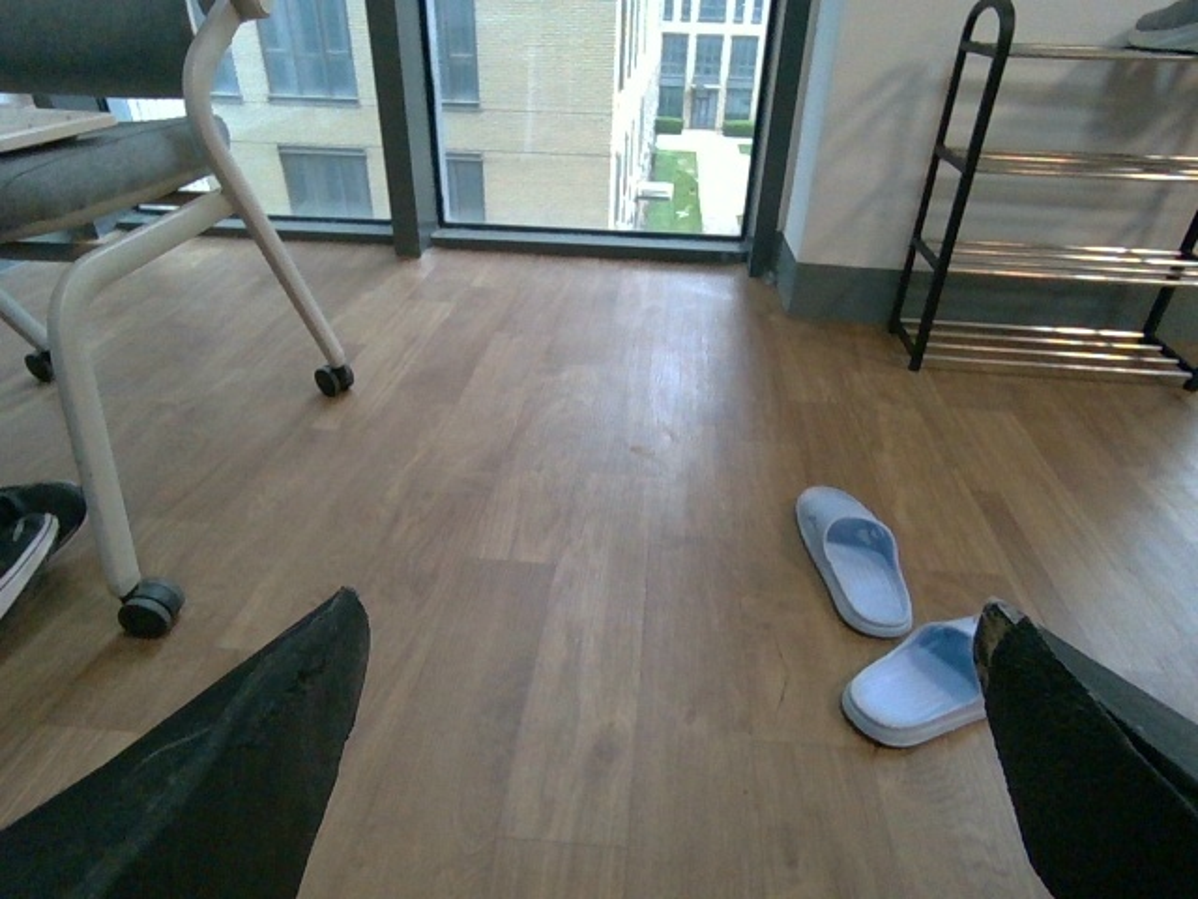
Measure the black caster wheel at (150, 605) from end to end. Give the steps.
True span ~ 6.0 cm
Opposite edges: (136, 635), (164, 578)
Span in the image = sqrt((164 - 136)**2 + (635 - 578)**2) = 64 px
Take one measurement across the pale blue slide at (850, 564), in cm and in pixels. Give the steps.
True span ~ 8.9 cm
Opposite edges: (823, 577), (894, 543)
Span in the image = sqrt((894 - 823)**2 + (577 - 543)**2) = 79 px
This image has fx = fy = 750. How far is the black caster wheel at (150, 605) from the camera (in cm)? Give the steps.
Depth = focal length * true span / span in the image = 750 * 6.0 / 64 = 70.3 cm
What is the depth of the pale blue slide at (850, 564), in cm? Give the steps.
Depth = focal length * true span / span in the image = 750 * 8.9 / 79 = 84.5 cm
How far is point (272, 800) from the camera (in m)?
0.076
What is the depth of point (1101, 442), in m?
1.114
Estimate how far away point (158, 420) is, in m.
1.096
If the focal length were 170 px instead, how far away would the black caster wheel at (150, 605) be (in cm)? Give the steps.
Depth = focal length * true span / span in the image = 170 * 6.0 / 64 = 15.9 cm
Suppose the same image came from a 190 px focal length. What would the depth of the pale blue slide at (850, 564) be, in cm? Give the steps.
Depth = focal length * true span / span in the image = 190 * 8.9 / 79 = 21.4 cm
